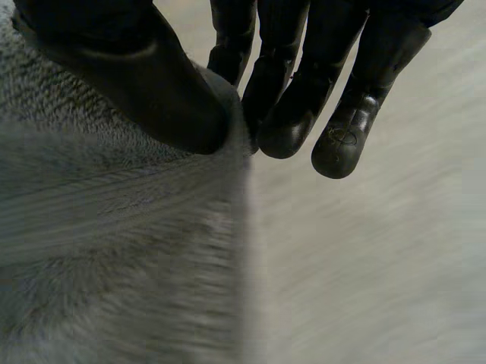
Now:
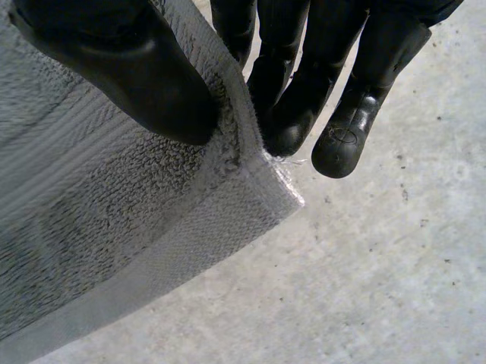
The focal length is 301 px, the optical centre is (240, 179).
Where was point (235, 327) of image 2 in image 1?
out of view
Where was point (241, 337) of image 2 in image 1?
out of view
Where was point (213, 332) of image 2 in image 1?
out of view
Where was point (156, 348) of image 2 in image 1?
out of view
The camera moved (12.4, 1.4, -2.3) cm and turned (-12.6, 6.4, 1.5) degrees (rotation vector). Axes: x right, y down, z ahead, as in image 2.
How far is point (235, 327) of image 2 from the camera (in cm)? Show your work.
Same point in image 1: out of view, so can't triangulate
Depth ~ 60.3 cm
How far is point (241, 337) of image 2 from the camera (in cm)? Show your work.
Same point in image 1: out of view, so can't triangulate
Depth ~ 60.4 cm
